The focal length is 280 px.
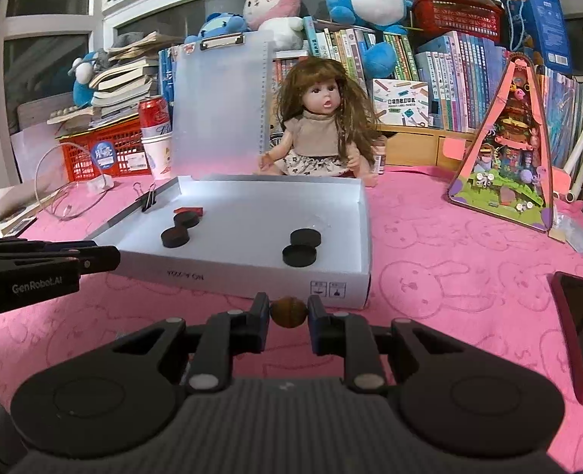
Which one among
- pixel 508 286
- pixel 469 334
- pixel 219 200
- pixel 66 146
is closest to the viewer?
pixel 469 334

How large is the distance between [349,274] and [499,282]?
171 millimetres

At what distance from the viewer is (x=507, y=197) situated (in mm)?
331

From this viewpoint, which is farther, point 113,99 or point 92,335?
point 113,99

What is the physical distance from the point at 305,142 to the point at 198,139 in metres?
0.23

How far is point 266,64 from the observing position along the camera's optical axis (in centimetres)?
48.3

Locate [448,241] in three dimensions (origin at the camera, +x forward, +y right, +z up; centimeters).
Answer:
(30.1, 18.6, -0.6)

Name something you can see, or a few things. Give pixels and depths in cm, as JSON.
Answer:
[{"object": "triangular toy house", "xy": [509, 150], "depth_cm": 31.2}, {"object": "similar brown bead", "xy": [289, 312], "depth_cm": 13.4}]

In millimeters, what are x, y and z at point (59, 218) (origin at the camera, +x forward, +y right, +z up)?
(410, -446, 33)

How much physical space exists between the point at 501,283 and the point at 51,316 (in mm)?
452

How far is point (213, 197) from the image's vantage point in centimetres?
42.7

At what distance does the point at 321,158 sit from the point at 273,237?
0.25m

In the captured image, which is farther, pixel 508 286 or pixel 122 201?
pixel 122 201

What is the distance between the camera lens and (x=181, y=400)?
0.164ft

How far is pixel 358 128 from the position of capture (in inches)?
18.44

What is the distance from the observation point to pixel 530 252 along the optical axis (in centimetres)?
26.5

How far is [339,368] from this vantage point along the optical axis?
172 millimetres

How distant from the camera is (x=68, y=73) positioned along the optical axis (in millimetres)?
501
